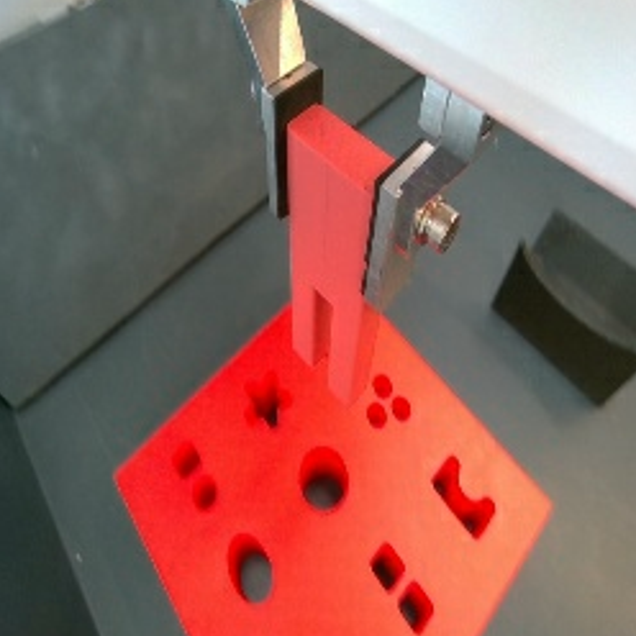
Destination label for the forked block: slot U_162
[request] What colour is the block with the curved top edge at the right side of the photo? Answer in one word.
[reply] Black
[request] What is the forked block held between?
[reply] The forked block is held between the two metal gripper fingers.
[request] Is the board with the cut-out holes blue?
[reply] No, it's red.
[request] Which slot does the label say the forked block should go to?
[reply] The forked block should go to slot U_162.
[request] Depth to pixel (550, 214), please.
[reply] Approx. 47.2 cm.
